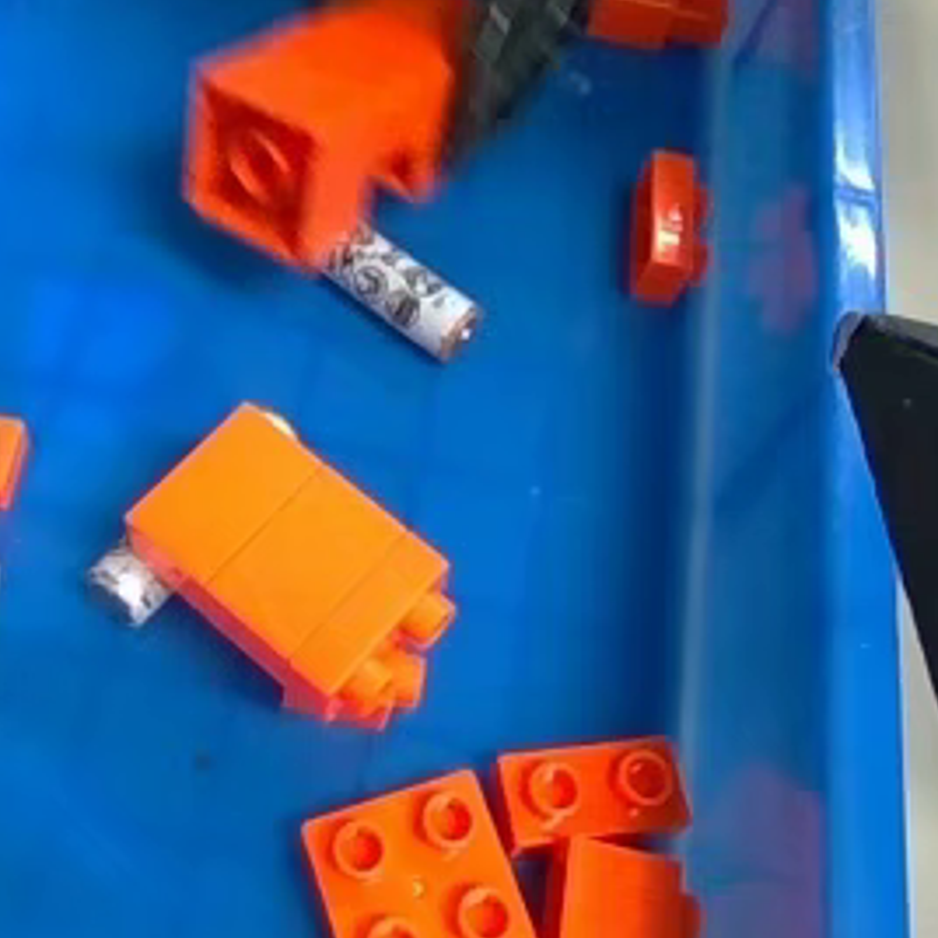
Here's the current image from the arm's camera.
Jaw opening for the large orange brick?
A. 1.9in B. 0.9in

A. 1.9in

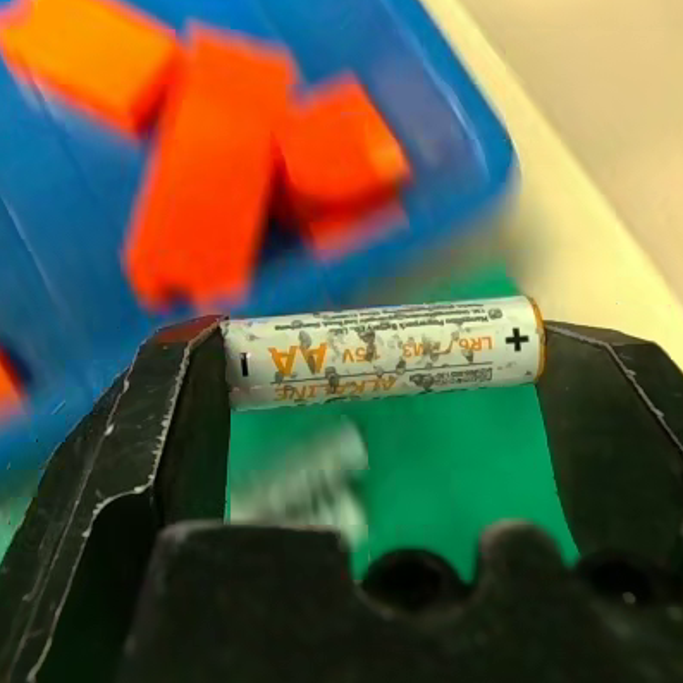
Jaw opening for the AA battery?

0.5in

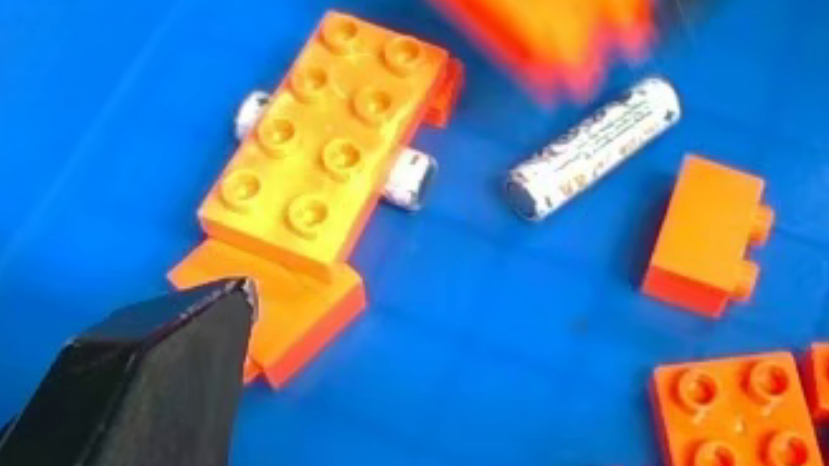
Jaw opening for the flat orange plate?
A. 1.1in B. 1.8in

A. 1.1in

